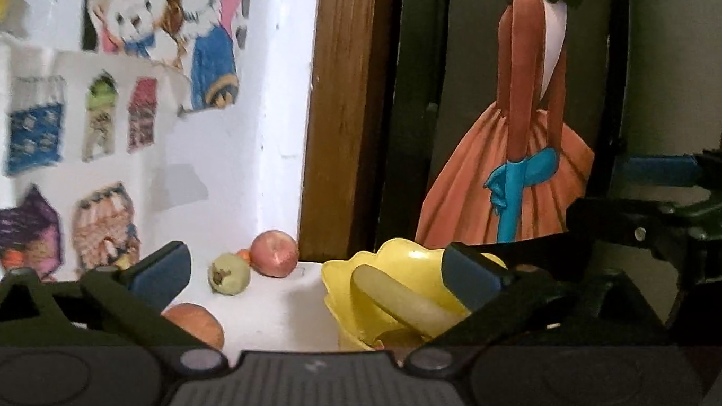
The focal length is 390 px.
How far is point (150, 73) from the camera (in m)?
0.312
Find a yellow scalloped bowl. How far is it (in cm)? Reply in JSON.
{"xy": [414, 264], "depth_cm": 42.6}
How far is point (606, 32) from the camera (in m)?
0.874
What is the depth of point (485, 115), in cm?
80.6
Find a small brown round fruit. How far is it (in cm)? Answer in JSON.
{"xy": [193, 319], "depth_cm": 33.0}
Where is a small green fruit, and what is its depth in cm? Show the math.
Location: (228, 273)
Edge pixels: (210, 265), (248, 284)
Size in the image = sqrt((248 - 210)**2 + (284 - 265)**2) = 42 px
Actual size ~ 5.3 cm
Depth = focal length * actual size / size in the image = 390 * 5.3 / 42 = 49.2 cm
